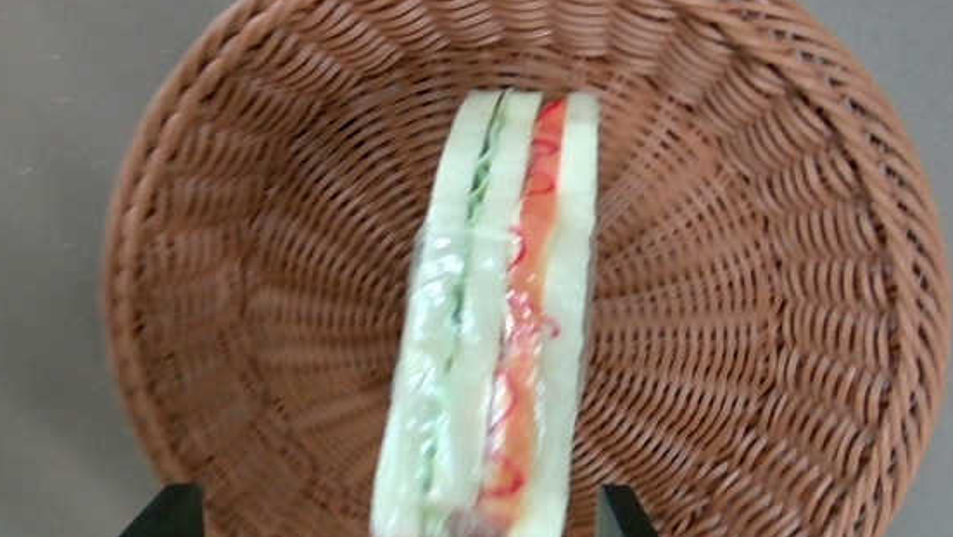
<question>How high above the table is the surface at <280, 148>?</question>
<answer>About 15 millimetres.</answer>
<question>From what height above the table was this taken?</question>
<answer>About 274 millimetres.</answer>
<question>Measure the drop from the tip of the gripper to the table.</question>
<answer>About 135 millimetres.</answer>
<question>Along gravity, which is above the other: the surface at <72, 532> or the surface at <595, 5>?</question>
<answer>The surface at <595, 5>.</answer>
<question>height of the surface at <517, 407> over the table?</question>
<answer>About 115 millimetres.</answer>
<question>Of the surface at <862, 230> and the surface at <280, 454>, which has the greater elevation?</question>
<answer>The surface at <862, 230>.</answer>
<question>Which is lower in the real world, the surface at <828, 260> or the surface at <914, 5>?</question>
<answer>The surface at <914, 5>.</answer>
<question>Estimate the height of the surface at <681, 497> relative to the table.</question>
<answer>About 18 millimetres.</answer>
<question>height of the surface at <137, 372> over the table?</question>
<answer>About 55 millimetres.</answer>
